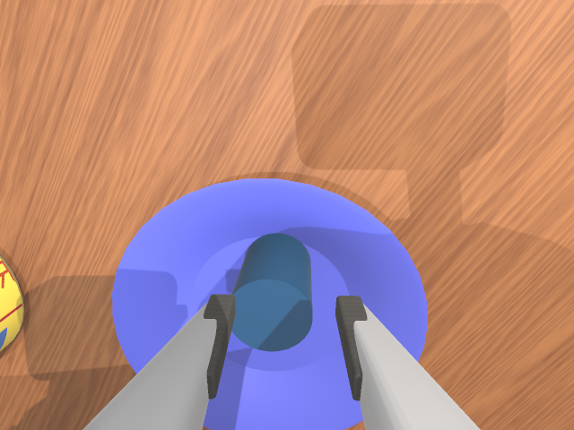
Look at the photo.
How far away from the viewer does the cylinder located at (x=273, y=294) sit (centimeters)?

12 cm

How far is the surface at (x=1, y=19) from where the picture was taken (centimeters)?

13 cm

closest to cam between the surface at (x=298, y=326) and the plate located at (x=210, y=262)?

The surface at (x=298, y=326)

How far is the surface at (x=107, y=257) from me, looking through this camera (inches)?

7 in

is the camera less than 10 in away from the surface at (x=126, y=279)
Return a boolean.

True

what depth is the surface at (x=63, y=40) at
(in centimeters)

13 cm

